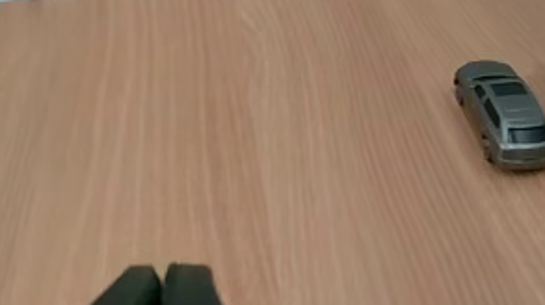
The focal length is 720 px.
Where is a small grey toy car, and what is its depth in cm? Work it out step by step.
Location: (495, 99)
Edges: (477, 129), (536, 100)
Apparent size = √((536 − 477)² + (129 − 100)²) = 66 px
Real size ≈ 2.7 cm
Depth = focal length × real size ÷ apparent size = 720 × 2.7 ÷ 66 = 29.5 cm
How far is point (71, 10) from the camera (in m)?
0.458
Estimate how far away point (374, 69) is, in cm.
36.9
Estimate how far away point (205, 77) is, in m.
0.380
